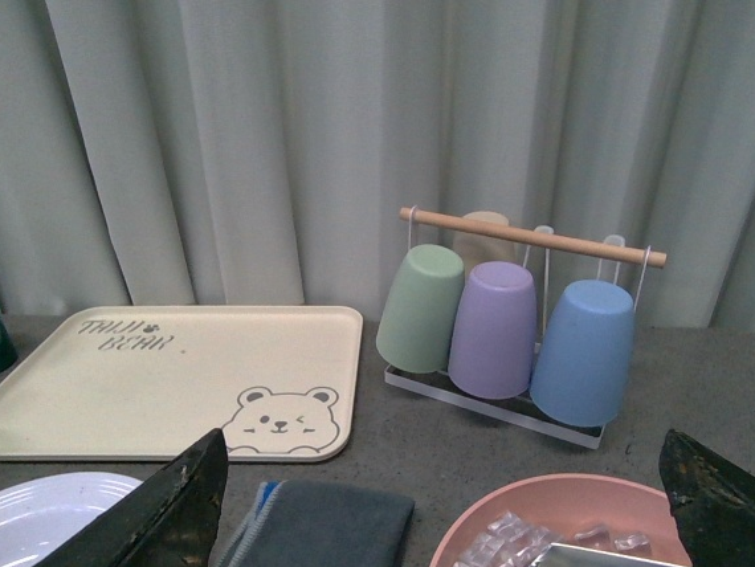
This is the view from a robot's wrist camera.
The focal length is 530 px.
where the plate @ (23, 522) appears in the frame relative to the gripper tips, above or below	Below
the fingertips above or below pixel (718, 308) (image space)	Below
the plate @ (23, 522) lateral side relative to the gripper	Left
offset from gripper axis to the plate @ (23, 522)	Left: 28.8 cm, down: 26.1 cm
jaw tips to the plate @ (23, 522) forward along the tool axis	19.2 cm
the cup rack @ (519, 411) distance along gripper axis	32.1 cm
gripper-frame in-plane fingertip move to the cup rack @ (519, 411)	Right: 11.5 cm, down: 25.6 cm
